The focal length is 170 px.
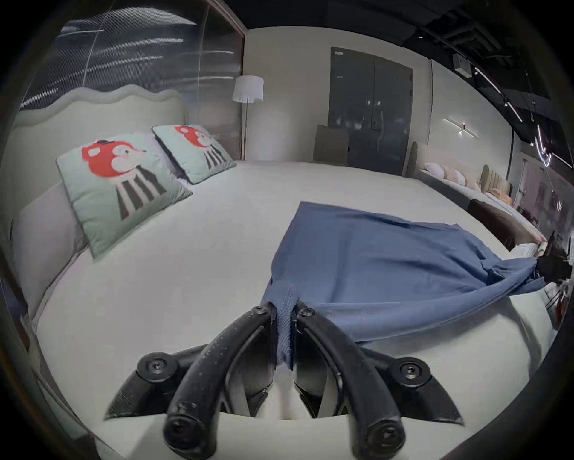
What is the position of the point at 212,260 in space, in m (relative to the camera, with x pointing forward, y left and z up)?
(0.284, 0.135, -0.056)

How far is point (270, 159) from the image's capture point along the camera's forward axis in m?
2.58

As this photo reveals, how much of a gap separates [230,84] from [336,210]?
2.51 m

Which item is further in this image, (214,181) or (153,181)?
(214,181)

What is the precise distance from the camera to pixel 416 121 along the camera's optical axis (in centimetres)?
195.9

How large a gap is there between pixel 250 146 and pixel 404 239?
8.757ft

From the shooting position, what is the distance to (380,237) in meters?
0.33

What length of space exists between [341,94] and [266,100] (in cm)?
115.7

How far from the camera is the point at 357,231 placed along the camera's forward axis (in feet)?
1.15

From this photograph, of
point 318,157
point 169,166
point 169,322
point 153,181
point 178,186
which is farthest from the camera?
point 318,157

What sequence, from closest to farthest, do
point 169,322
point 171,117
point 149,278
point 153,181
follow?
point 169,322 < point 149,278 < point 153,181 < point 171,117

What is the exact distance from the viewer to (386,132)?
7.181ft

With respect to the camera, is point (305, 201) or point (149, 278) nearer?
point (149, 278)

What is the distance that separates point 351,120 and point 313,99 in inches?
26.51

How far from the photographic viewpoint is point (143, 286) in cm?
21.2

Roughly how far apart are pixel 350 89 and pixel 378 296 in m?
2.94

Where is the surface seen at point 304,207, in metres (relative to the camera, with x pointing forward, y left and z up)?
(0.463, -0.046, 0.060)

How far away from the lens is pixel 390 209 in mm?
513

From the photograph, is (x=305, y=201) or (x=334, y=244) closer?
(x=334, y=244)

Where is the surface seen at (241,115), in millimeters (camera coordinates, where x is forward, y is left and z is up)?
(2197, 712, 1778)

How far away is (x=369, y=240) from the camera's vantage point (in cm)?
32.2

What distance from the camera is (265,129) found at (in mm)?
2329

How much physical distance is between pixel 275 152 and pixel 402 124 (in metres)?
2.23
